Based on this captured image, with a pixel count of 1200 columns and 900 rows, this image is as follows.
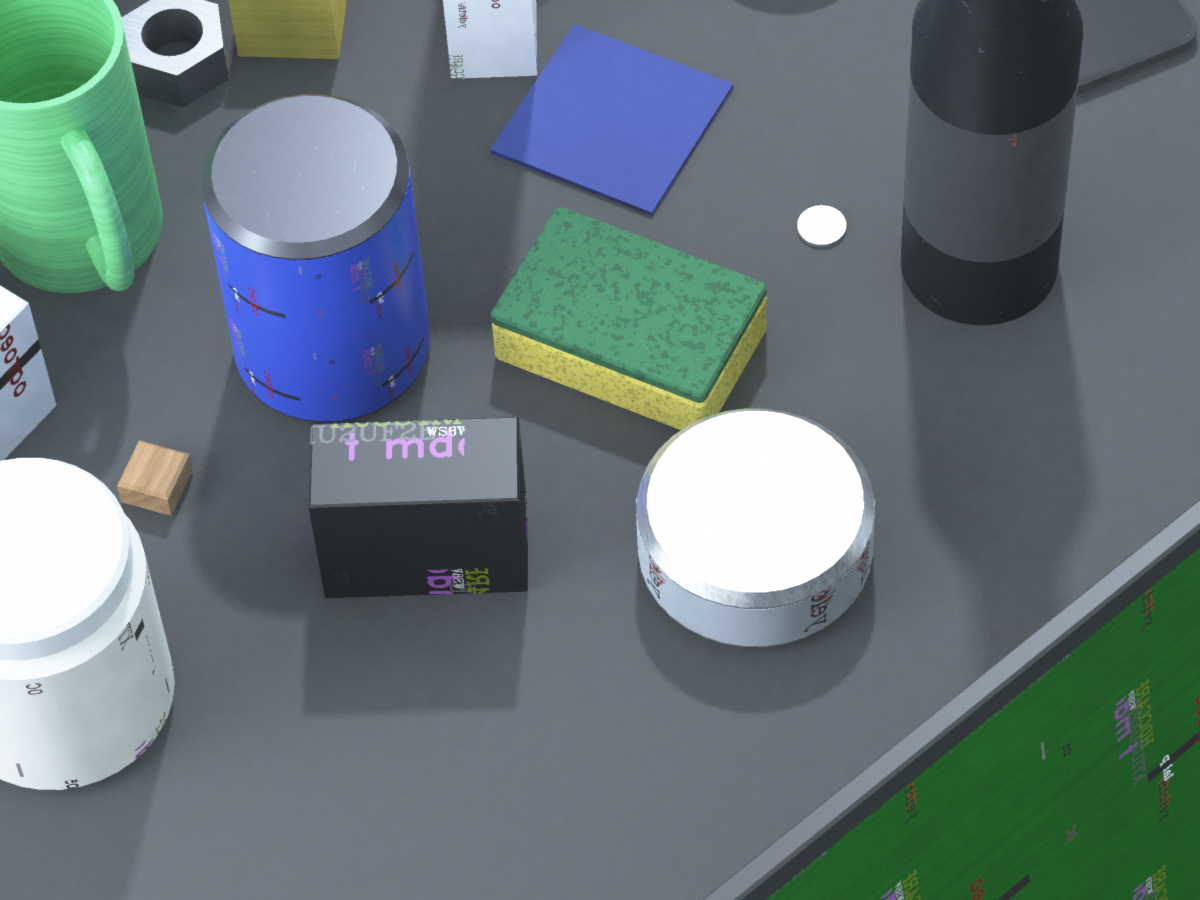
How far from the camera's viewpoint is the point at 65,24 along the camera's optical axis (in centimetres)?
143.5

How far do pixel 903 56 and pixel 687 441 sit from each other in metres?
0.23

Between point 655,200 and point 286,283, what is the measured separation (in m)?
0.19

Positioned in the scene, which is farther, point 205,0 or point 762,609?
point 205,0

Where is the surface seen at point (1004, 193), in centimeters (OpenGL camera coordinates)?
(14.5, 9.2, -137.9)

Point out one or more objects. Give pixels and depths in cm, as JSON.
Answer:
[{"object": "nut", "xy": [182, 69], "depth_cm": 150.3}, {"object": "box", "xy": [419, 507], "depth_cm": 133.9}]

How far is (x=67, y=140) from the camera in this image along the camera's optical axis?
139.0 cm

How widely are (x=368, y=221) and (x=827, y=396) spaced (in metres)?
0.20

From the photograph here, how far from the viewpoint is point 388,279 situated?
54.09 inches

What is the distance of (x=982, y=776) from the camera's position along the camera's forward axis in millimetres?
1116

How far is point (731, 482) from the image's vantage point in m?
1.37

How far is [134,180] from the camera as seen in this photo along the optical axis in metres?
1.44

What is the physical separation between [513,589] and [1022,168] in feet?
0.78

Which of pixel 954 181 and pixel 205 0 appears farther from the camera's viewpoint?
pixel 205 0

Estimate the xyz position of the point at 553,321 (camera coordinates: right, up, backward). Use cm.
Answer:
(-1.7, 4.8, -141.8)

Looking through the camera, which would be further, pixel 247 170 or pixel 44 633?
pixel 247 170

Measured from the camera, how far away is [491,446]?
1349 millimetres

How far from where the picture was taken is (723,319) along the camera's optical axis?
1.42 metres
